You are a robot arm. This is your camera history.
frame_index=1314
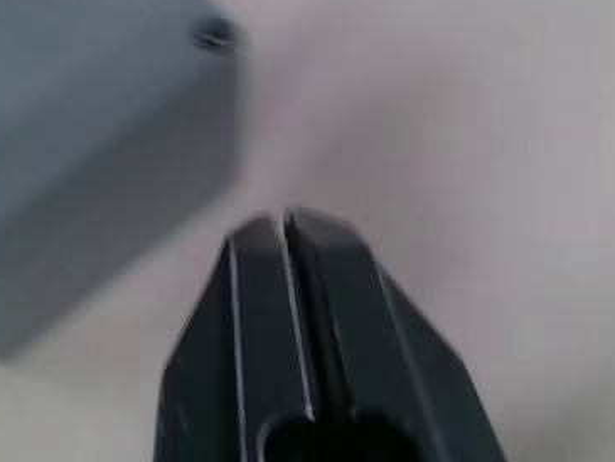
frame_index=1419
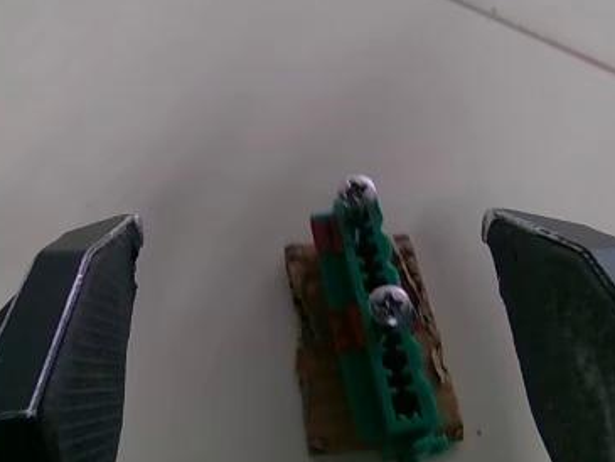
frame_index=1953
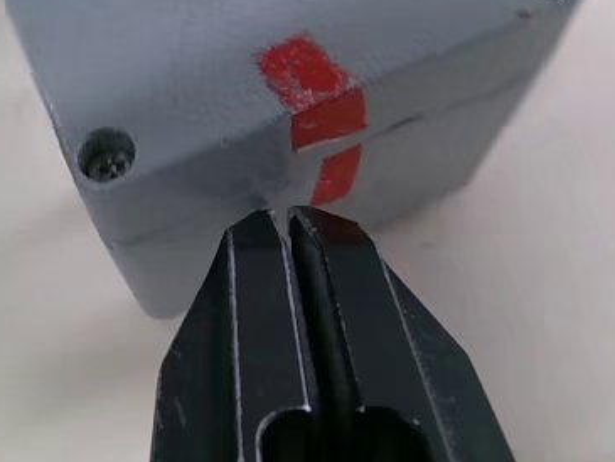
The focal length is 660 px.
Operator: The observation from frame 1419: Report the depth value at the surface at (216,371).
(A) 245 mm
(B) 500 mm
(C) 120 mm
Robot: (C)
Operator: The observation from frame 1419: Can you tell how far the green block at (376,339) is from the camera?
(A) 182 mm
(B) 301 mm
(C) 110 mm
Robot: (C)
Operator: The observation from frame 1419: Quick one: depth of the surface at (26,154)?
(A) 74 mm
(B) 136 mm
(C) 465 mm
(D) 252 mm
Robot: (B)
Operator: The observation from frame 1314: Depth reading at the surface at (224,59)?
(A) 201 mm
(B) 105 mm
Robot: (B)
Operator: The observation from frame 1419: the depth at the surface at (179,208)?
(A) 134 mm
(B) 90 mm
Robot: (A)
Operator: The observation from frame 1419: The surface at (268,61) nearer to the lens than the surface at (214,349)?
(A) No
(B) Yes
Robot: (A)
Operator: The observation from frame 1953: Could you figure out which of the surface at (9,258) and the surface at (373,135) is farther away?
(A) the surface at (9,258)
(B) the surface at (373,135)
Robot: (A)
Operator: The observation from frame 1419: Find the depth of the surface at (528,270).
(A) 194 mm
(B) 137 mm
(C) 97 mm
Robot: (C)
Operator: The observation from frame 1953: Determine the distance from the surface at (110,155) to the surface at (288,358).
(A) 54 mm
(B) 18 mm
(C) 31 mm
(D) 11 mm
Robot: (C)
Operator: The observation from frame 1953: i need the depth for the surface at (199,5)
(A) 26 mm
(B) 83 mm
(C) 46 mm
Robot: (B)
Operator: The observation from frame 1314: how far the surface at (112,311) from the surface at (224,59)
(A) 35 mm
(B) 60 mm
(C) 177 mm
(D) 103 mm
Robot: (B)
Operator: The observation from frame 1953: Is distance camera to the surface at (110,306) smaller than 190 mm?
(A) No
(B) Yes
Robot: (B)
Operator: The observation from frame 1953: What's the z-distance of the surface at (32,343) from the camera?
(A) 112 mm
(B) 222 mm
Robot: (A)
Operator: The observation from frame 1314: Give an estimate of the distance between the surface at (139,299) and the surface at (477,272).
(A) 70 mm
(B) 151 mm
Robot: (A)
